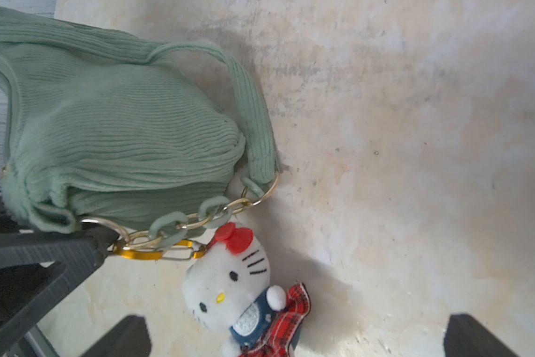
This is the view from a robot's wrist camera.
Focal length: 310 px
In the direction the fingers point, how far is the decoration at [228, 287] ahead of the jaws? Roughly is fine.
Looks like 2 in.
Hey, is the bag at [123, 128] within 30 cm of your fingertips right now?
yes
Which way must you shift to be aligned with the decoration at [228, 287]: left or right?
The answer is left.
